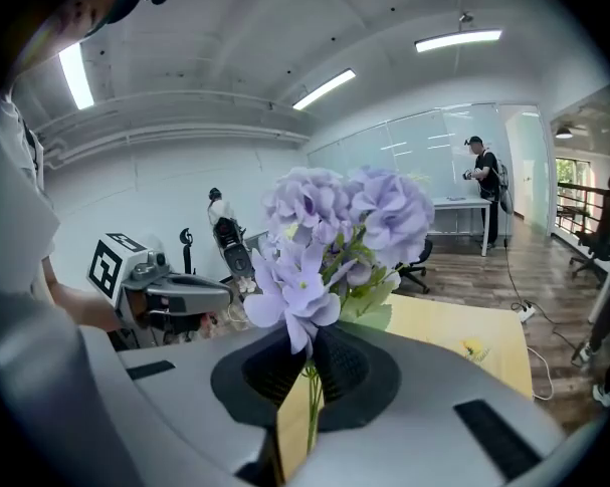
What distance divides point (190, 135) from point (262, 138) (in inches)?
63.86

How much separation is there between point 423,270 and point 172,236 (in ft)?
12.879

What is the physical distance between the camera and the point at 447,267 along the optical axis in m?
1.590

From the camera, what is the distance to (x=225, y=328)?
1.559 meters

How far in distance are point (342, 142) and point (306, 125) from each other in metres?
1.350

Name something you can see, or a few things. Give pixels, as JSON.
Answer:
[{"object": "flowers", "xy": [337, 234]}]

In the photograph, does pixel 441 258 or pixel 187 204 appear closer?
pixel 441 258

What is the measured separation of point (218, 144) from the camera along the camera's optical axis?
269.4 cm

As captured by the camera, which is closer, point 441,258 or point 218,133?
point 441,258

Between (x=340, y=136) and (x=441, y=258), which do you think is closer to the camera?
(x=441, y=258)

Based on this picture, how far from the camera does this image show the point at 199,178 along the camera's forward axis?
2.517 metres

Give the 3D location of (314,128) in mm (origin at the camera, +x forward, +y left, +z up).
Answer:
(3681, -238, 3270)

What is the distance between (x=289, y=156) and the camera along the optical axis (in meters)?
3.987

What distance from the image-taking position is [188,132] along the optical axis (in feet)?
6.199

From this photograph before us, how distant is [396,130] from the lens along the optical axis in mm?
2478

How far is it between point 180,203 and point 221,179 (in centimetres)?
96.6

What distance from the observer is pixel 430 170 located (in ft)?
7.662

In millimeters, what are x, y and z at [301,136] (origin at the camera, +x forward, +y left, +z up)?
(3656, 98, 2948)
